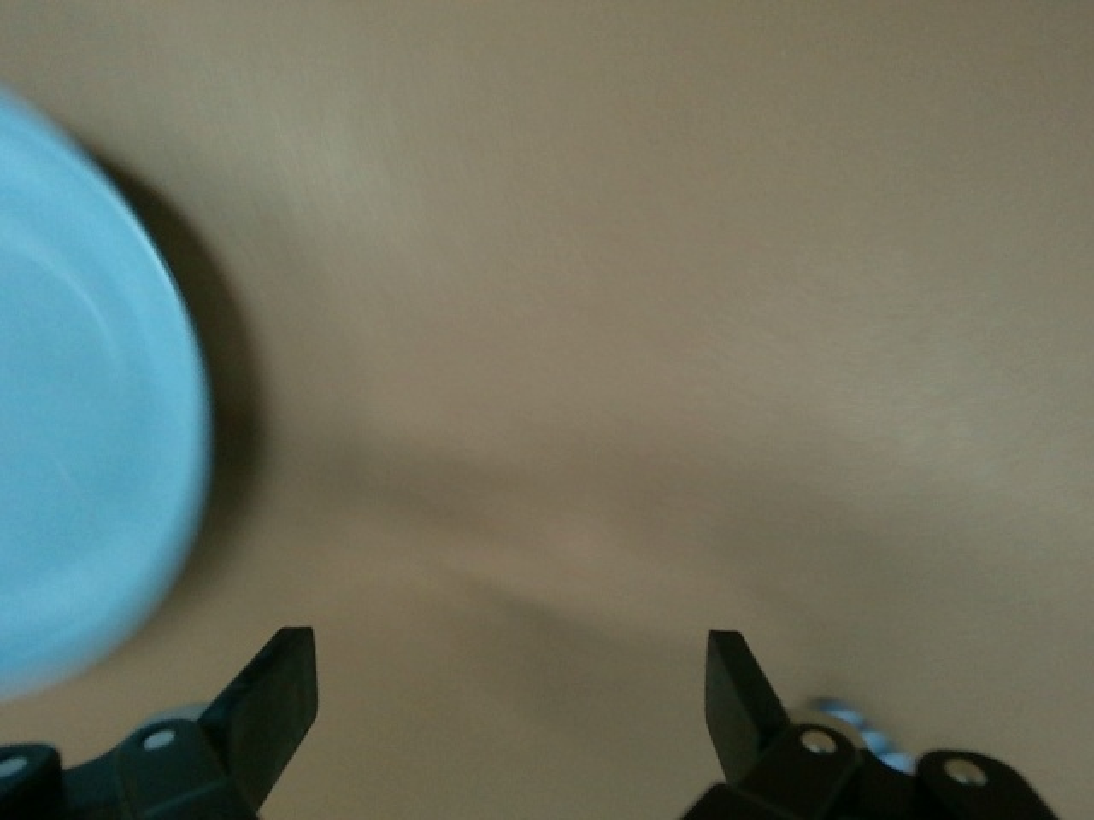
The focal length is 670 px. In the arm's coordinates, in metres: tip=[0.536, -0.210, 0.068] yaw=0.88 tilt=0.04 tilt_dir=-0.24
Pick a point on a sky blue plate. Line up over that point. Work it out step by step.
Sky blue plate: pixel (105, 393)
Spot straight below the gripper: (520, 565)
Gap right in the picture ~ -0.139 m
Gap up in the picture ~ 0.065 m
Picture right, in the arm's axes = (cos(yaw), sin(yaw)) = (cos(0.88), sin(0.88)) = (0.637, 0.771)
Picture up, in the arm's axes = (-sin(yaw), cos(yaw)) = (-0.771, 0.637)
Move = gap right * picture right + gap up * picture up = -0.139 * (0.637, 0.771) + 0.065 * (-0.771, 0.637) = (-0.139, -0.066) m
Target = tip + move = (0.536, -0.210) + (-0.139, -0.066) = (0.397, -0.276) m
Length of the move = sqrt((-0.139)**2 + (-0.066)**2) = 0.154 m
Lined up already (within 0.02 m)? 0.154 >= 0.02, so no
